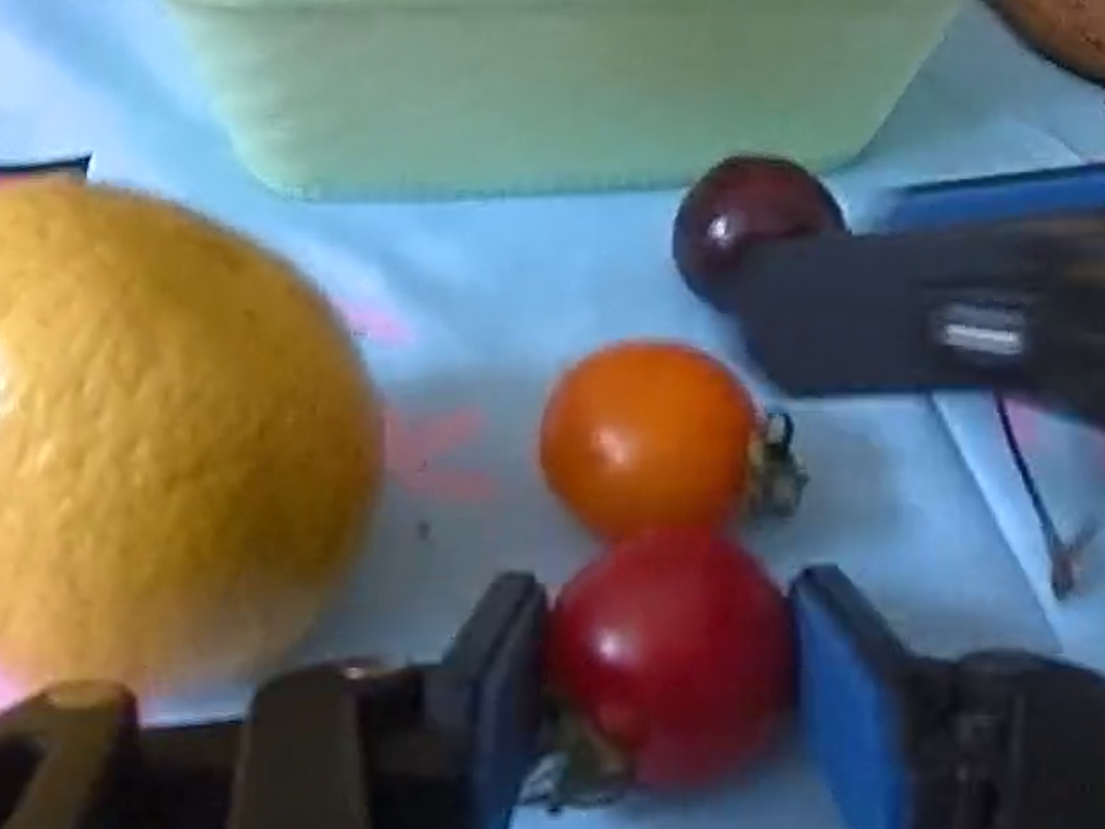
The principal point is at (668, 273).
With axes x forward, y right, z down, give the vector in cm that goes from the camera to the large yellow citrus.
(12.0, -5.6, 1.2)

